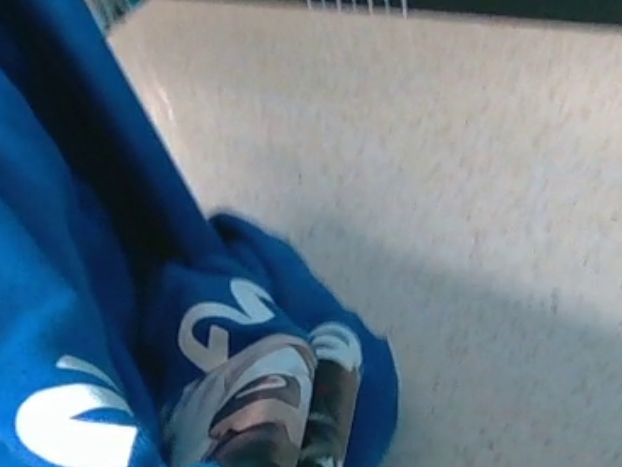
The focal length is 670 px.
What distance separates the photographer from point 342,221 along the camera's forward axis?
19.38 inches

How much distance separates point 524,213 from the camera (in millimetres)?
458

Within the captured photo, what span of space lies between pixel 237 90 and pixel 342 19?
0.128 m

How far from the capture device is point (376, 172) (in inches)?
20.44

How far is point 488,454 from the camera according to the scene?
13.78 inches

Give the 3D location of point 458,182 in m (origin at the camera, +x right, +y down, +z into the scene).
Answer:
(0.102, -0.034, 0.491)

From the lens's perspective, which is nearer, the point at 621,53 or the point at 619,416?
the point at 619,416

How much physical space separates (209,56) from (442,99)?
10.38 inches

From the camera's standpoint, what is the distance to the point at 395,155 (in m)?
0.527

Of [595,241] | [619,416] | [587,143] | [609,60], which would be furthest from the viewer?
[609,60]

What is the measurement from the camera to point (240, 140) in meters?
0.590

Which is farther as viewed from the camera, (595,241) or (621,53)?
(621,53)

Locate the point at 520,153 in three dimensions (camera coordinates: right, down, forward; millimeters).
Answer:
(145, -54, 495)

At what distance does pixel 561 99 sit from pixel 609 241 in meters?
0.141

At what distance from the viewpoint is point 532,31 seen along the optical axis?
0.588 meters

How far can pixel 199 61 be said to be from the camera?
0.699 metres

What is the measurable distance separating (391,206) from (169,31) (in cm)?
40.8
